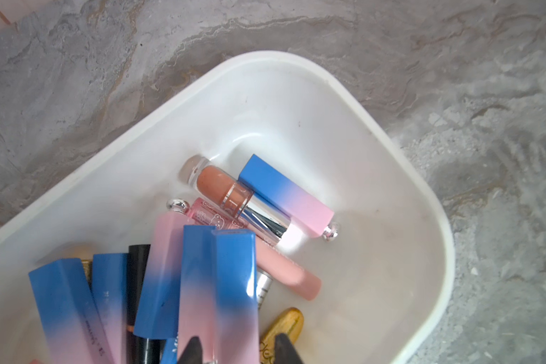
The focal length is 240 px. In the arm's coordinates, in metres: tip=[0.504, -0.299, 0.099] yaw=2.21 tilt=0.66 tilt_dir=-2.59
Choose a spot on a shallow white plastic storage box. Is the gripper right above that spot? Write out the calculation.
Shallow white plastic storage box: pixel (269, 105)
Where the gripper would land: (236, 332)
Gap right in the picture ~ 0.024 m
Gap up in the picture ~ 0.127 m
Picture right, in the arm's axes = (cos(yaw), sin(yaw)) = (cos(2.21), sin(2.21)) = (-0.597, 0.803)
Picture up, in the arm's axes = (-sin(yaw), cos(yaw)) = (-0.803, -0.597)
Move = gap right * picture right + gap up * picture up = 0.024 * (-0.597, 0.803) + 0.127 * (-0.803, -0.597) = (-0.116, -0.057) m
Goal = tip + move = (0.504, -0.299) + (-0.116, -0.057) = (0.388, -0.356) m
Distance to move = sqrt((-0.116)**2 + (-0.057)**2) = 0.129 m
Lined up (within 0.02 m)? 0.129 >= 0.02, so no
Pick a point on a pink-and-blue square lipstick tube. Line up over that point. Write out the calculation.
Pink-and-blue square lipstick tube: pixel (312, 215)
Where the gripper would land: (236, 332)
Gap right in the picture ~ 0.055 m
Gap up in the picture ~ 0.059 m
Picture right, in the arm's axes = (cos(yaw), sin(yaw)) = (cos(2.21), sin(2.21)) = (-0.597, 0.803)
Picture up, in the arm's axes = (-sin(yaw), cos(yaw)) = (-0.803, -0.597)
Move = gap right * picture right + gap up * picture up = 0.055 * (-0.597, 0.803) + 0.059 * (-0.803, -0.597) = (-0.080, 0.009) m
Goal = tip + move = (0.504, -0.299) + (-0.080, 0.009) = (0.424, -0.290) m
Distance to move = sqrt((-0.080)**2 + 0.009**2) = 0.081 m
Lined up before the move (within 0.02 m)? 0.081 >= 0.02, so no
